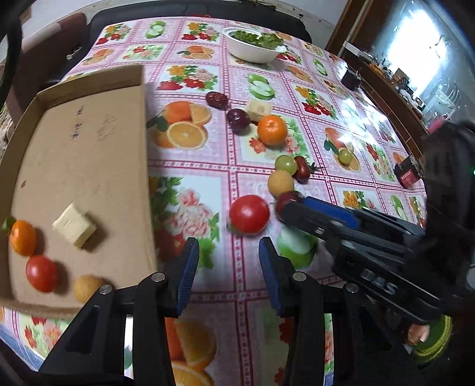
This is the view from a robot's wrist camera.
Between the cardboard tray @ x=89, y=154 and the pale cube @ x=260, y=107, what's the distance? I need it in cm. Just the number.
20.8

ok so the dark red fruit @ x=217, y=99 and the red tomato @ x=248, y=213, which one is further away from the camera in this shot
dark red fruit

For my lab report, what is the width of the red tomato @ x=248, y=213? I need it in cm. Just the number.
3.4

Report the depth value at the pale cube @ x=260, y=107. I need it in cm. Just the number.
20.9

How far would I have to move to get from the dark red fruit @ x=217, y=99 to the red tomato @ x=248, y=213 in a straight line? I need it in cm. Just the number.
16.2

